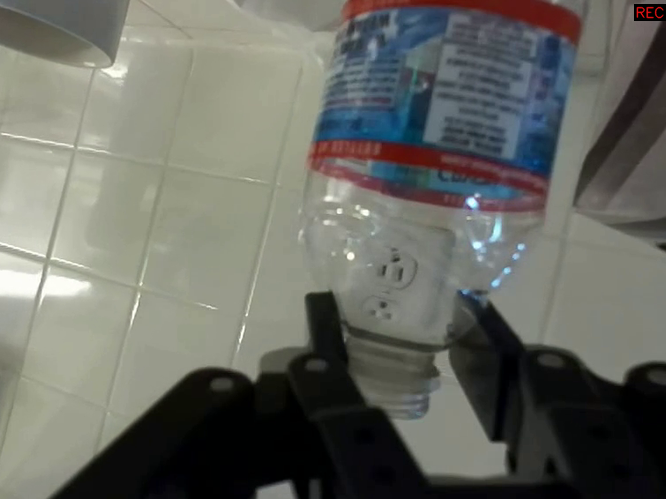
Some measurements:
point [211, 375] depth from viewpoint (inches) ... 4.6
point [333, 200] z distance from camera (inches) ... 5.9
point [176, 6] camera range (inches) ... 19.2
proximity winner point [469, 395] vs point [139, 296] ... point [469, 395]
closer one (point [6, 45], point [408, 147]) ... point [408, 147]
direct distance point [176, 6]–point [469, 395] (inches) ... 16.8
